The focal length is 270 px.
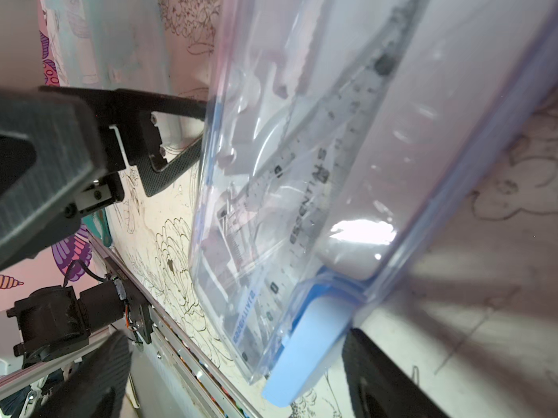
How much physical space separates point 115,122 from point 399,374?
17.8cm

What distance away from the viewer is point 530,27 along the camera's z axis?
69 mm

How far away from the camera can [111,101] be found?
14.9 cm

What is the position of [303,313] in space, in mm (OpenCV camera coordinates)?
(8, 36, 106)

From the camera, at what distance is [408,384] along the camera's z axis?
7.7cm

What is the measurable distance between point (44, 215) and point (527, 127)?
0.122m

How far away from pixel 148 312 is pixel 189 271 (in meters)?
0.199

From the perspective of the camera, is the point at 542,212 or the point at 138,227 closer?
the point at 542,212

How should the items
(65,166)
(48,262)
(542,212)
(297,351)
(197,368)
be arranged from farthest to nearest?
1. (48,262)
2. (197,368)
3. (297,351)
4. (542,212)
5. (65,166)

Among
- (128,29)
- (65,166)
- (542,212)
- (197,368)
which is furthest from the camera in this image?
(197,368)

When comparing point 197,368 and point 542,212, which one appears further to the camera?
point 197,368

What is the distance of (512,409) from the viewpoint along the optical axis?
0.321ft

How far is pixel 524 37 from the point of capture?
70 mm

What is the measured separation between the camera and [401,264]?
0.346 ft

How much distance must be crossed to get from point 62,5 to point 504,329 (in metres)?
0.547

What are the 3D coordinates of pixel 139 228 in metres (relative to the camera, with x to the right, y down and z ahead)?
(-0.176, 0.023, 0.314)

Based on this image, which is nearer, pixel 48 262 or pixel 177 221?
pixel 177 221

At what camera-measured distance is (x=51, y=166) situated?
2.13 inches

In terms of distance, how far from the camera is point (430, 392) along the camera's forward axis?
11.4 centimetres

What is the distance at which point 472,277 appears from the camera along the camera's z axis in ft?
0.309

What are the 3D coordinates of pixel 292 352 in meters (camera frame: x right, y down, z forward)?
(0.004, 0.054, 0.114)

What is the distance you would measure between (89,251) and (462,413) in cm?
78.1

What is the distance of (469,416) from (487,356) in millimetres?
24
